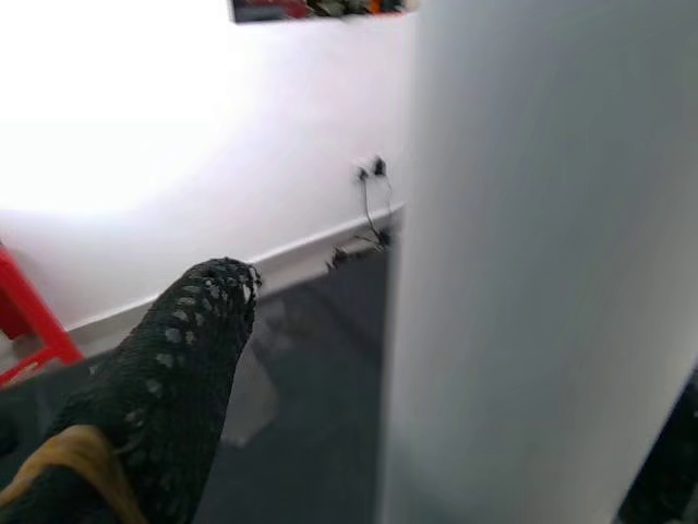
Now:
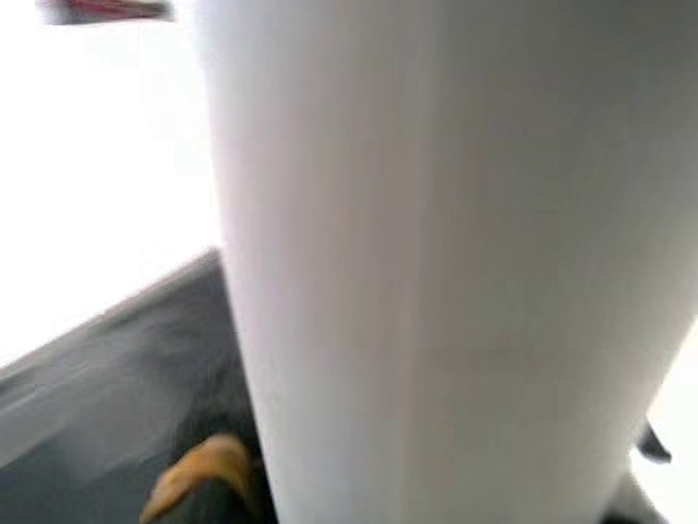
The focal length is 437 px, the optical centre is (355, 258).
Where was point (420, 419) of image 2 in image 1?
out of view
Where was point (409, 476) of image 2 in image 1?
out of view
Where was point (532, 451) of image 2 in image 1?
out of view
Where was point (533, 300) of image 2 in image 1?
out of view
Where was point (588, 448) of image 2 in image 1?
out of view
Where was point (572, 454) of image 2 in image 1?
out of view
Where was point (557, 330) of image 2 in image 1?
out of view
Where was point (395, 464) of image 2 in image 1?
out of view
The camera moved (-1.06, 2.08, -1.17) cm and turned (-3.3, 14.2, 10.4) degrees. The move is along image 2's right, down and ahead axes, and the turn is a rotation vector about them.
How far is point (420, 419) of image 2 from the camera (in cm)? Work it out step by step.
Match in image 1: out of view, so can't triangulate
Estimated depth ≈ 5.7 cm
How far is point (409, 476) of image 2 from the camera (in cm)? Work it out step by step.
Match in image 1: out of view, so can't triangulate
Estimated depth ≈ 6.3 cm
